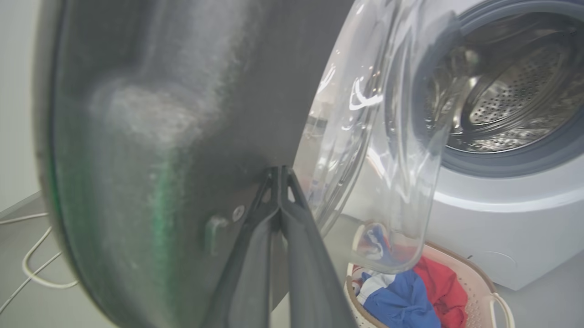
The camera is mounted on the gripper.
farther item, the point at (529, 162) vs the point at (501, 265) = point at (501, 265)
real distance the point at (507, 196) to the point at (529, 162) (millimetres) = 89
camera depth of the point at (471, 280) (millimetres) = 480
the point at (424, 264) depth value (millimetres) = 506
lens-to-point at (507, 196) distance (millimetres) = 463
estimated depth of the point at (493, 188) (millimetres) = 468
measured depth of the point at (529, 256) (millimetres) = 493
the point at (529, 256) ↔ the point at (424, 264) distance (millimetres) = 260
